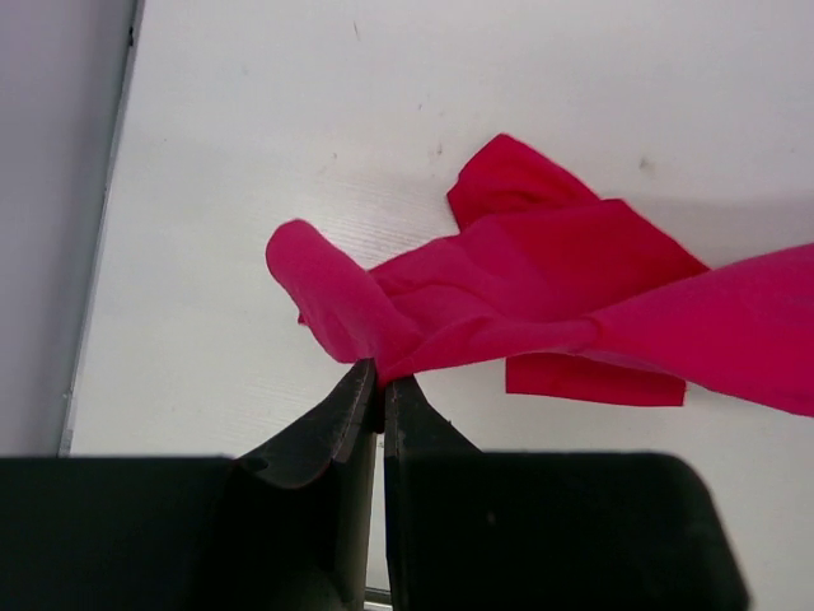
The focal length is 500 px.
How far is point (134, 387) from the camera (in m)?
0.460
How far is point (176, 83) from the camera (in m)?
0.450
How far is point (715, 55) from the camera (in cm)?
45.2
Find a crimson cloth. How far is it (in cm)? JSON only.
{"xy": [557, 283], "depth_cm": 41.1}
